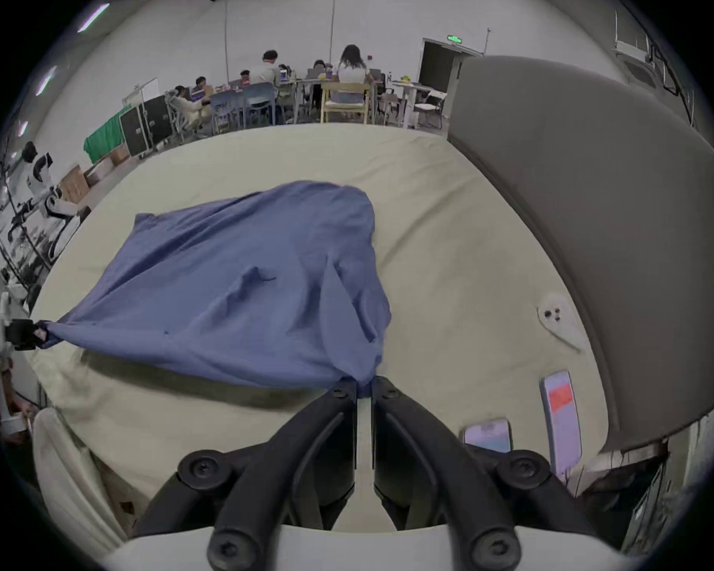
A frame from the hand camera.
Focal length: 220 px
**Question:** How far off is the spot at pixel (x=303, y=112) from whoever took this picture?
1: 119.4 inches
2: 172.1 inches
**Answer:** 1

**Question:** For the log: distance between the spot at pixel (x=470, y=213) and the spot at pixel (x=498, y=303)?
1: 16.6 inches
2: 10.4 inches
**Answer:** 2

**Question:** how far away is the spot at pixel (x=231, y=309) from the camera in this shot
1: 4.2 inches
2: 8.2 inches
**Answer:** 2

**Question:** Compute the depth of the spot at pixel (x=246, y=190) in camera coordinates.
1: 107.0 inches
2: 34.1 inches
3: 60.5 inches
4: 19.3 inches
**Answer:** 4

